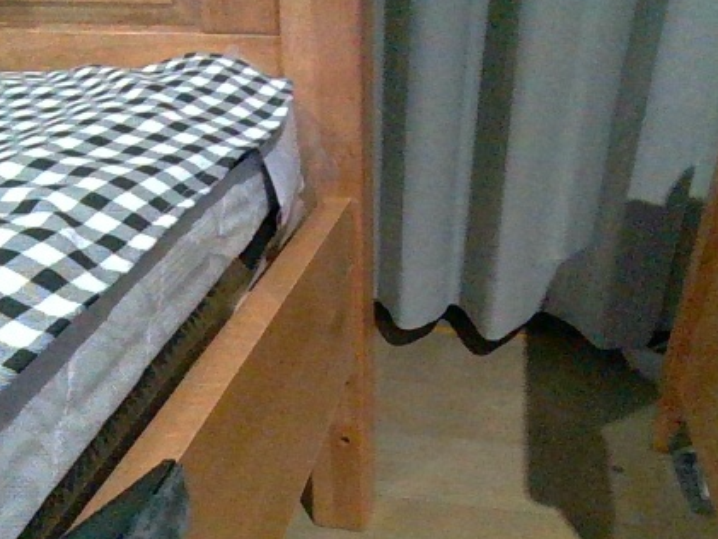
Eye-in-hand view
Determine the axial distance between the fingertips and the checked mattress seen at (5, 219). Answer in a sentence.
Projected onto the approach axis, the distance from the fingertips to the checked mattress seen at (5, 219) comes to 0.168 m.
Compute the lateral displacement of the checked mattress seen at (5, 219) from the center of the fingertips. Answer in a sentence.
For the fingers to line up with the checked mattress seen at (5, 219), the hand should shift 0.156 m to the left.
